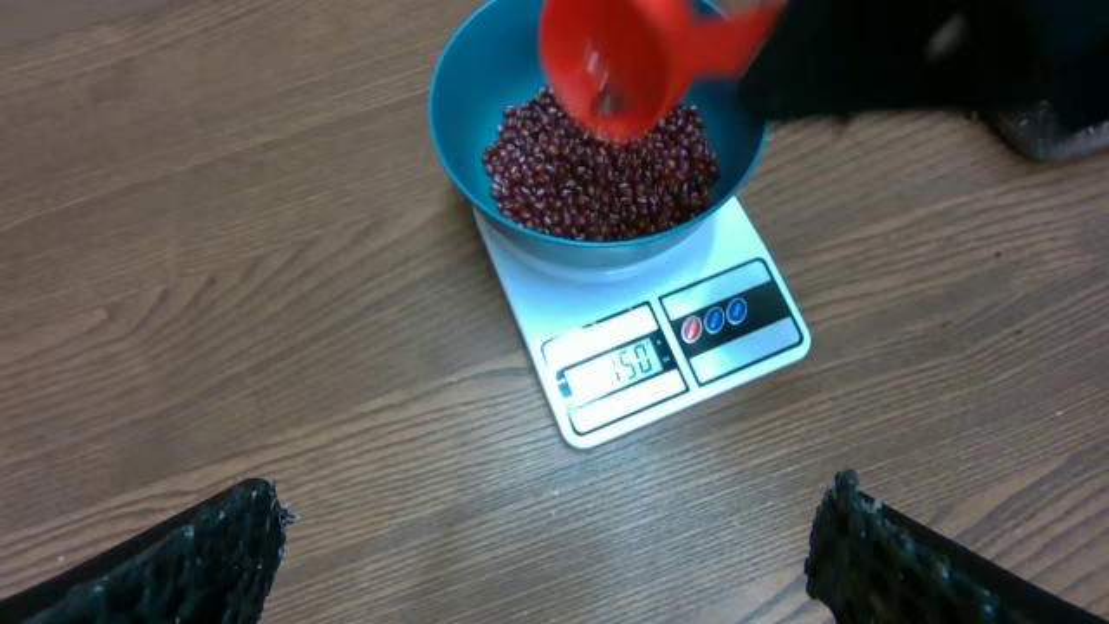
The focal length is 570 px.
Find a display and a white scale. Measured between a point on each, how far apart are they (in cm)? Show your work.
Display: at (629, 364), depth ≈ 31.5 cm
White scale: at (655, 331), depth ≈ 32.0 cm
Gap in the image plane ≈ 2.4 cm
Depth gap = 32.0 - 31.5 = 0.5 cm
Straight-line distance = √(gap in the image plane² + depth gap²) = √(2.4² + 0.5²) = 2.5 cm
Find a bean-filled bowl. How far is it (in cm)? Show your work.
Pixel: (595, 201)
Edge pixels: (431, 84), (720, 205)
Span in the image = √((720 - 431)² + (205 - 84)²) = 313 px
Physical span ≈ 16.2 cm
Depth = focal length · physical span / span in the image = 570 · 16.2 / 313 = 29.5 cm
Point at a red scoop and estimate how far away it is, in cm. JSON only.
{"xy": [626, 49], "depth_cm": 21.4}
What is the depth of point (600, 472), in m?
0.312
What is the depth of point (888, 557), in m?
0.078
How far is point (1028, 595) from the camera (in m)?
0.061
